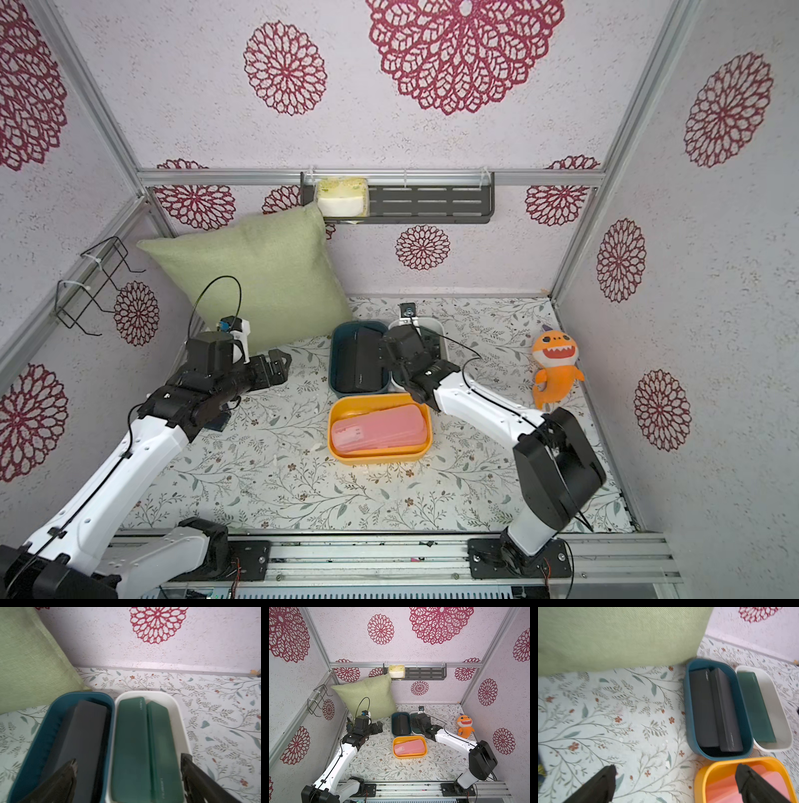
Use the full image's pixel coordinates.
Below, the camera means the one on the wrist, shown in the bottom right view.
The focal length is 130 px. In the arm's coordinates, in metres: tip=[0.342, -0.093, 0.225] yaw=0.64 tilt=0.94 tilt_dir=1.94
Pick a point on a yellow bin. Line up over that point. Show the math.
Yellow bin: at (699, 785)
Spot straight below the gripper: (644, 765)
Offset right in the picture ~ 0.104 m
Offset up in the picture ~ -0.033 m
Picture right, in the arm's axes = (cos(yaw), sin(yaw)) = (cos(0.64), sin(0.64)) = (0.802, 0.597)
Picture up, in the arm's axes = (-sin(yaw), cos(yaw)) = (-0.597, 0.802)
Move = offset right * picture right + offset up * picture up = 0.104 * (0.802, 0.597) + (-0.033) * (-0.597, 0.802) = (0.103, 0.036) m
Target = tip + move = (0.342, -0.093) + (0.103, 0.036) = (0.445, -0.057) m
Distance to move = sqrt(0.103**2 + 0.036**2) = 0.109 m
Lined up before moving (within 0.02 m)? 0.109 >= 0.02, so no
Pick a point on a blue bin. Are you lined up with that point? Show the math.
Blue bin: at (687, 706)
Spot straight below the gripper: (644, 765)
Offset right in the picture ~ 0.082 m
Offset up in the picture ~ 0.118 m
Picture right, in the arm's axes = (cos(yaw), sin(yaw)) = (cos(0.64), sin(0.64)) = (0.802, 0.597)
Picture up, in the arm's axes = (-sin(yaw), cos(yaw)) = (-0.597, 0.802)
Move = offset right * picture right + offset up * picture up = 0.082 * (0.802, 0.597) + 0.118 * (-0.597, 0.802) = (-0.005, 0.144) m
Target = tip + move = (0.342, -0.093) + (-0.005, 0.144) = (0.337, 0.051) m
Distance to move = sqrt((-0.005)**2 + 0.144**2) = 0.144 m
Lined up (within 0.02 m)? 0.144 >= 0.02, so no
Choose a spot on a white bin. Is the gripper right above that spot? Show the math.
White bin: at (781, 711)
Spot straight below the gripper: (644, 765)
Offset right in the picture ~ 0.389 m
Offset up in the picture ~ 0.136 m
Picture right, in the arm's axes = (cos(yaw), sin(yaw)) = (cos(0.64), sin(0.64)) = (0.802, 0.597)
Picture up, in the arm's axes = (-sin(yaw), cos(yaw)) = (-0.597, 0.802)
Move = offset right * picture right + offset up * picture up = 0.389 * (0.802, 0.597) + 0.136 * (-0.597, 0.802) = (0.231, 0.341) m
Target = tip + move = (0.342, -0.093) + (0.231, 0.341) = (0.573, 0.248) m
Distance to move = sqrt(0.231**2 + 0.341**2) = 0.412 m
Lined up (within 0.02 m)? 0.412 >= 0.02, so no
